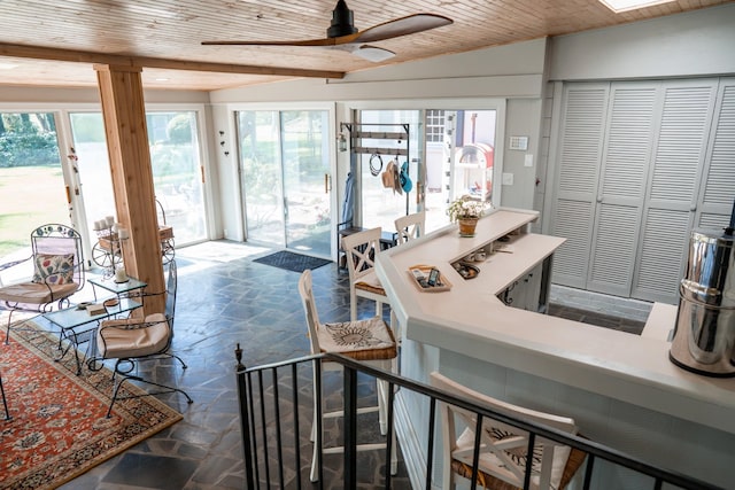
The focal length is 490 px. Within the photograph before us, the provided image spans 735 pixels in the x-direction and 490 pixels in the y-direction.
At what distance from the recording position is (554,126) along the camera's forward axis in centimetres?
520

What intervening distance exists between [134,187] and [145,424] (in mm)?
2190

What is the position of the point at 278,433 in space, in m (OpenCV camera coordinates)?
(-0.36, 0.76, 1.98)

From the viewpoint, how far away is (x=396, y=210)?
6.56 metres

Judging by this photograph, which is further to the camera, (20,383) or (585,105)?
(585,105)

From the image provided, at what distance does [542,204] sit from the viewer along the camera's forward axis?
5.44 m

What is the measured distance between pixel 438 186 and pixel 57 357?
4.68 metres

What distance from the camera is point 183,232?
8.09 meters

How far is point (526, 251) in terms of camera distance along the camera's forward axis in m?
3.87

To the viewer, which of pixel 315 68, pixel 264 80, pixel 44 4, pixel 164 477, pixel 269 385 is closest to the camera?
pixel 44 4

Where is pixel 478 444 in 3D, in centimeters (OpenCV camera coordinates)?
(30, 54, 132)

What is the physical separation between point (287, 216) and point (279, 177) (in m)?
0.62

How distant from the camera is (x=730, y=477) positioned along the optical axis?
1.63 metres

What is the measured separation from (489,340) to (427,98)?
14.0 ft

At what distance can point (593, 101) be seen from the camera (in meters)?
4.98

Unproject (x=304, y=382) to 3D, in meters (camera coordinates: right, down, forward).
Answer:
(-0.50, 1.10, 3.90)

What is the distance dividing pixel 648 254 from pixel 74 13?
17.1 ft

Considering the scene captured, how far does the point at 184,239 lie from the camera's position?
320 inches

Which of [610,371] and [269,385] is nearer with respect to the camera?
[610,371]

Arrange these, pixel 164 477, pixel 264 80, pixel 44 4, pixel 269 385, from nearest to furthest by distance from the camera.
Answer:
pixel 44 4, pixel 164 477, pixel 269 385, pixel 264 80

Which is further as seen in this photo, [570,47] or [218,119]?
[218,119]

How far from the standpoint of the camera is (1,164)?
5934mm

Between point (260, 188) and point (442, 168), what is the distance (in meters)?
3.11
